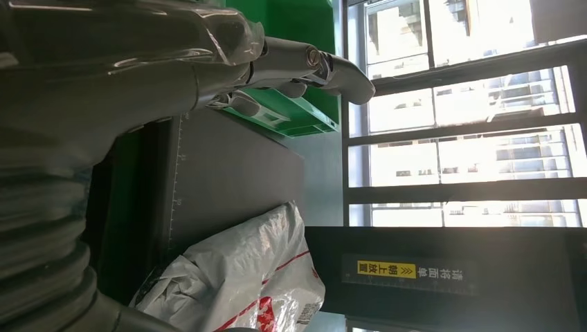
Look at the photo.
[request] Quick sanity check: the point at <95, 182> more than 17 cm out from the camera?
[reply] Yes.
